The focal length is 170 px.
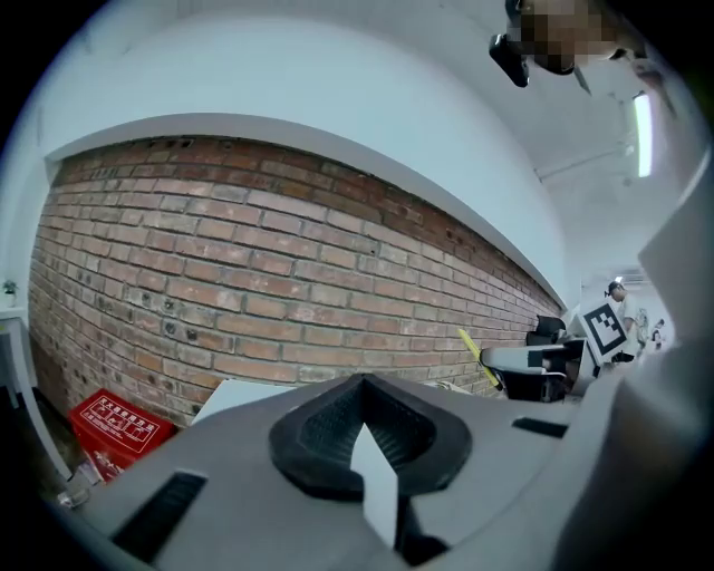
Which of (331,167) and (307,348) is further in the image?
(331,167)

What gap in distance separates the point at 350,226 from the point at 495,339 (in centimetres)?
97.5

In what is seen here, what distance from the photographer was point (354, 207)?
50.5cm

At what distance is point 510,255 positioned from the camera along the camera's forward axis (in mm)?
769

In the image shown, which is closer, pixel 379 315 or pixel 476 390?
pixel 379 315

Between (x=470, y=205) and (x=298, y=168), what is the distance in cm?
60.4

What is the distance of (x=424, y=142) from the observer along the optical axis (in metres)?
0.454

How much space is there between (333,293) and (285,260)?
0.162 metres

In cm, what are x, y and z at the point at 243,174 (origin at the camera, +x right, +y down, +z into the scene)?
(-34.1, -33.6, 38.7)

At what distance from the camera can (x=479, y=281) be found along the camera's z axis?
2.361ft

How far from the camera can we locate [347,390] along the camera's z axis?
0.085 m

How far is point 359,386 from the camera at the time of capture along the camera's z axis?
0.097 m

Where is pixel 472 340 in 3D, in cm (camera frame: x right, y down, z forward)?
(54.1, 25.5, 69.0)

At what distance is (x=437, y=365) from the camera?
0.606 metres

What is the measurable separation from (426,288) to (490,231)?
0.420m

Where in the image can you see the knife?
[476,358]

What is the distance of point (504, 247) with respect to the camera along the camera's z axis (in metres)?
0.698

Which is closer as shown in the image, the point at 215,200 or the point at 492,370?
the point at 492,370
